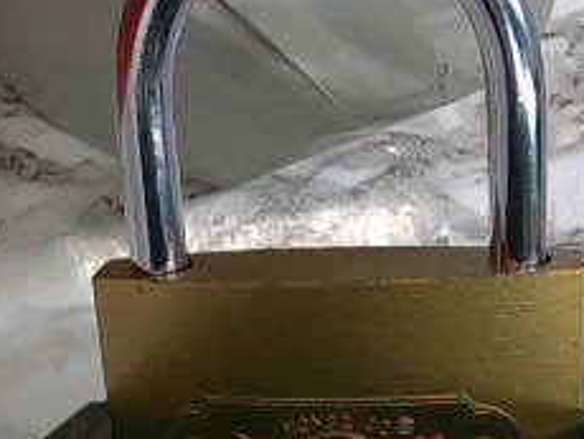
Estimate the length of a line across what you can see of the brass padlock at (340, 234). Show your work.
True size ≈ 5.5 cm
Endpoints: (130, 234), (544, 234)
Apparent size = 544 − 130 = 414 px
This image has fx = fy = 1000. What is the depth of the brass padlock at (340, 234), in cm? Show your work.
Distance from the camera = focal length × true size ÷ apparent size = 1000 × 5.5 ÷ 414 = 13.3 cm
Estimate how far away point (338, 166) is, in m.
0.296
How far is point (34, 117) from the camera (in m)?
0.257
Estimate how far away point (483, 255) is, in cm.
13.9
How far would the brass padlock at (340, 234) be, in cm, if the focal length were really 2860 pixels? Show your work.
Distance from the camera = focal length × true size ÷ apparent size = 2860 × 5.5 ÷ 414 = 38.0 cm
